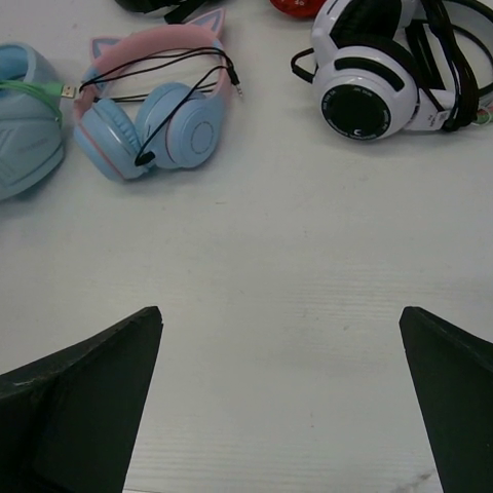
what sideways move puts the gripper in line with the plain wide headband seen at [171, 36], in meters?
left 0.129
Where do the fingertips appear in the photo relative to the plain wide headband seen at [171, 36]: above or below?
Below.
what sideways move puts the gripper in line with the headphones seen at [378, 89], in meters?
right 0.083
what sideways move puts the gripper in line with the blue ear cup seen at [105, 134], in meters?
left 0.163
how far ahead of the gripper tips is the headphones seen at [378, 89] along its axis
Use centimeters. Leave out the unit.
24.4
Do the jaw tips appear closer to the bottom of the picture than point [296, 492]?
No.
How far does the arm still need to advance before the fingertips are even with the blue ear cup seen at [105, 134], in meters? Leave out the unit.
0.250
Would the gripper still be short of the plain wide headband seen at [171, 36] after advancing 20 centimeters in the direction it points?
Yes.
